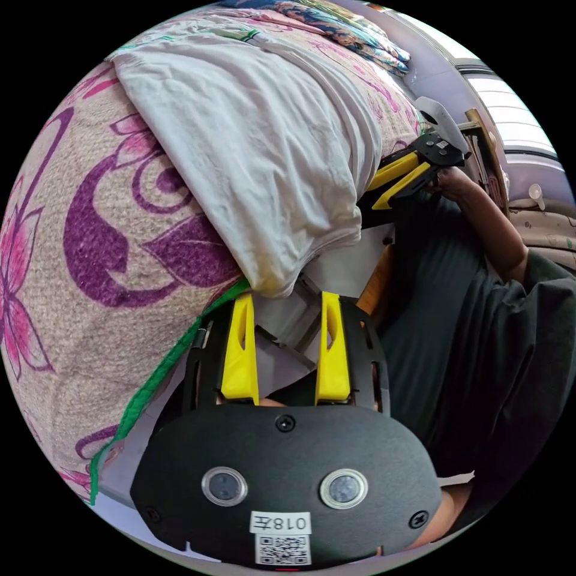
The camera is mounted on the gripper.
the point at <169, 194> camera depth = 91 mm
the point at <243, 146> distance from lens = 102 mm
the point at <170, 268> to the point at <367, 399> depth separation = 51 mm
sensor-to-point at <143, 291> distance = 98 mm
real distance the point at <169, 194> to the point at <191, 183> = 18 mm
the point at <191, 183> z distance from camera = 94 mm
the point at <155, 324> camera range = 112 mm
